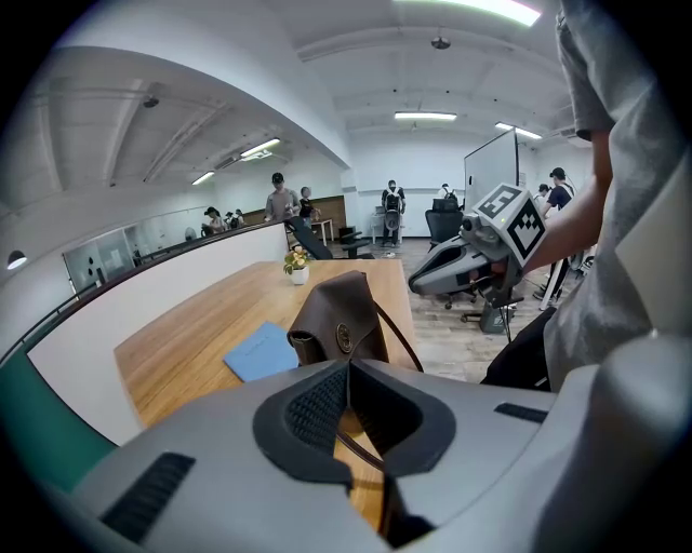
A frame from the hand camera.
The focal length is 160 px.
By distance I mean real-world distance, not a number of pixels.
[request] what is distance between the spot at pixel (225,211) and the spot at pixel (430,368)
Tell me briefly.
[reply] About 7.74 m, straight-line.
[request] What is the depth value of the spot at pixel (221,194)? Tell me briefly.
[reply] Close to 5.17 m.
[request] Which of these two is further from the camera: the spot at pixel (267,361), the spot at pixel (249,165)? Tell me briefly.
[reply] The spot at pixel (249,165) sits farther back.
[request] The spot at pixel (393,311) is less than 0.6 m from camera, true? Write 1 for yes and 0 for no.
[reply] 1
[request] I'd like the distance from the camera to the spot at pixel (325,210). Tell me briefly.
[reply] It's about 4.86 m away.
